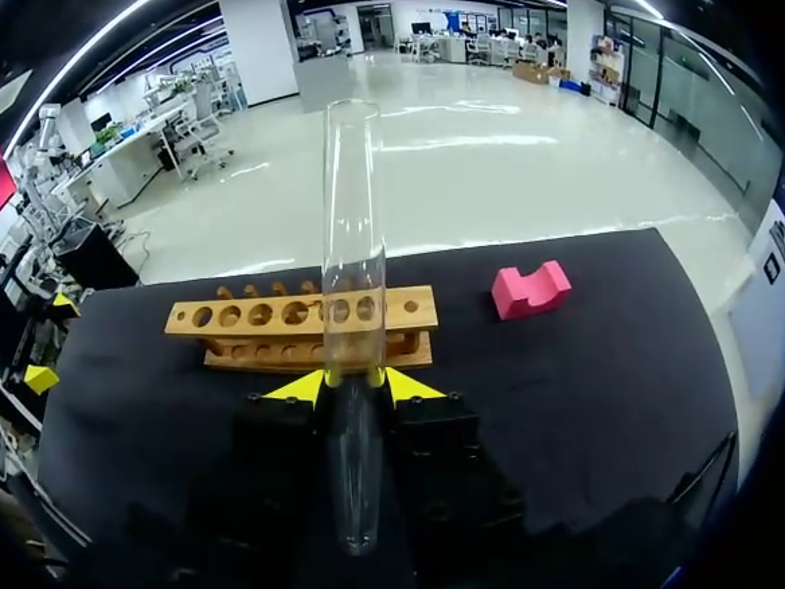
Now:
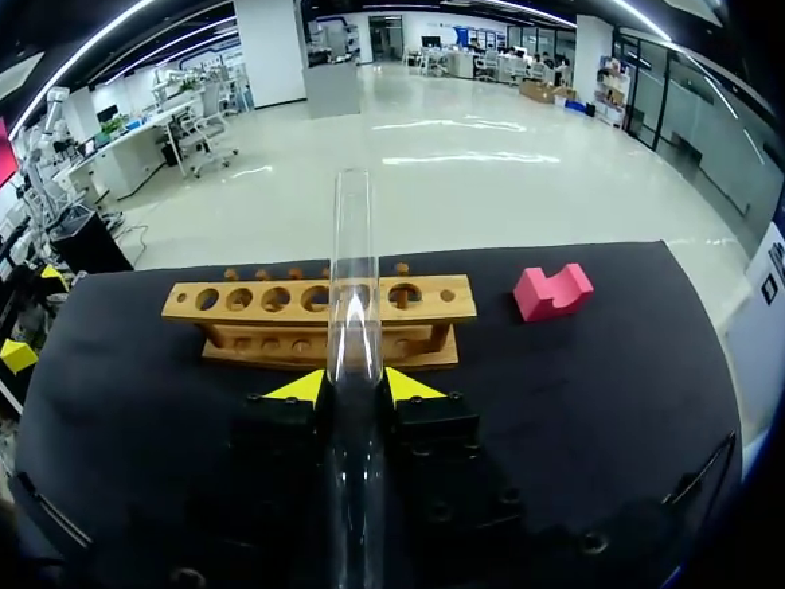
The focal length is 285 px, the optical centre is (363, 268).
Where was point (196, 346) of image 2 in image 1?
[198, 355]
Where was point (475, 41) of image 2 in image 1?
[465, 25]
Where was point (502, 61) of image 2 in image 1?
[493, 44]
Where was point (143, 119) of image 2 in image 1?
[137, 125]
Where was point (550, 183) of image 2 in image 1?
[547, 165]
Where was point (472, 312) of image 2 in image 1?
[434, 322]
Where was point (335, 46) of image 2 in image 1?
[324, 38]
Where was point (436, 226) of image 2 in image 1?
[433, 215]
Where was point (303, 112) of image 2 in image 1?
[296, 107]
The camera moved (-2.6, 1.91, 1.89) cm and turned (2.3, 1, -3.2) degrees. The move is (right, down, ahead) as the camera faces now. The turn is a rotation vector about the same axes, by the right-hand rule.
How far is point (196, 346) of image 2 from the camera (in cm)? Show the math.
Same point in image 1: (198, 355)
Lens distortion: too large to triangulate
Depth by eye ≈ 25.5 cm
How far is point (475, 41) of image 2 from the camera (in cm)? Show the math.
Same point in image 1: (465, 25)
Lens distortion: too large to triangulate
Depth by eye ≈ 460.8 cm
